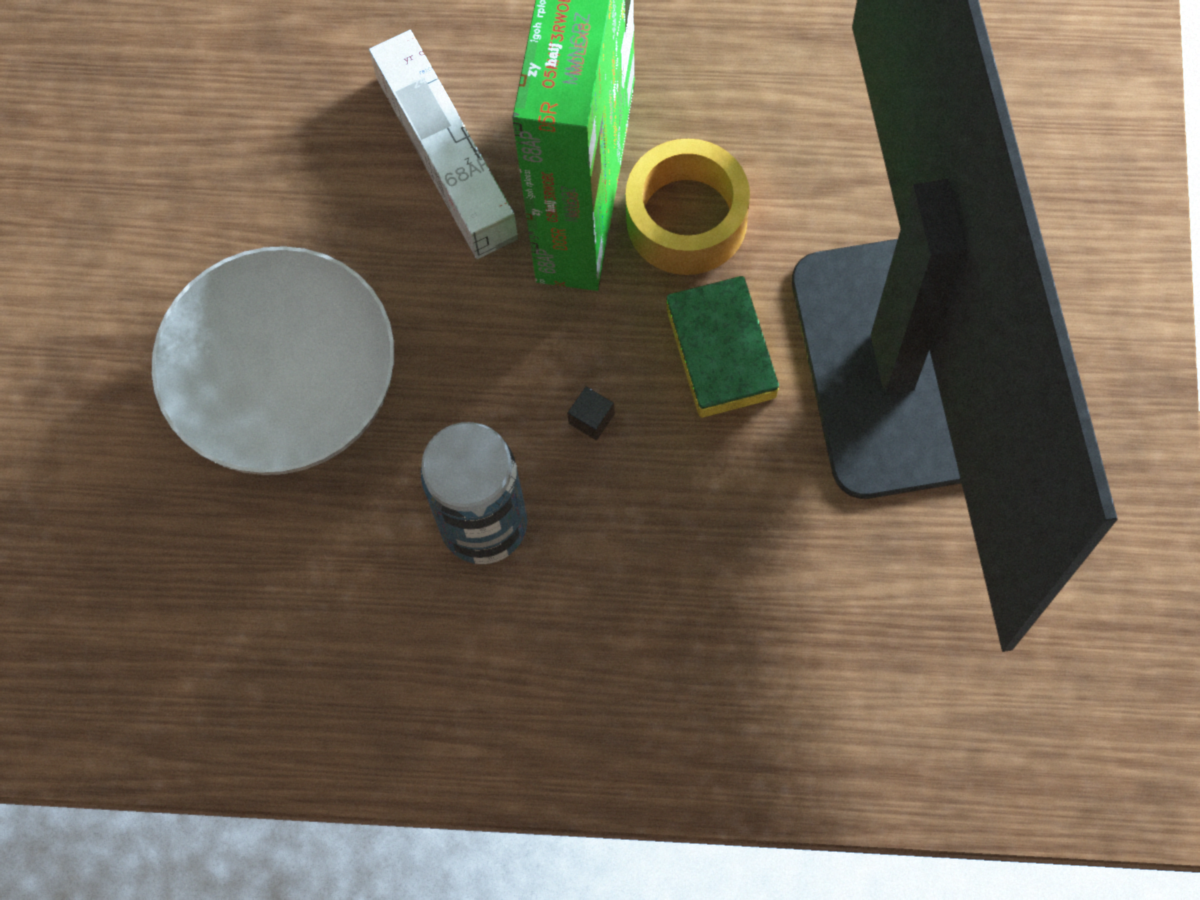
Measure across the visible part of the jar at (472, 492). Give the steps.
Physical size: about 6.9 cm
Opposite edges: (429, 504), (519, 481)
Size in the image = sqrt((519 - 429)^2 + (504 - 481)^2) = 93 px
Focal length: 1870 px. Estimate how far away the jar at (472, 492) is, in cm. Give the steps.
Depth = focal length * physical size / size in the image = 1870 * 6.9 / 93 = 138.7 cm
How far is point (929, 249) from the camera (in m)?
1.280
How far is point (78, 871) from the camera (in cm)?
206.8
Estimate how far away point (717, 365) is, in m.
1.528
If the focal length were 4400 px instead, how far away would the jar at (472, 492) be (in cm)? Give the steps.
Depth = focal length * physical size / size in the image = 4400 * 6.9 / 93 = 326.5 cm
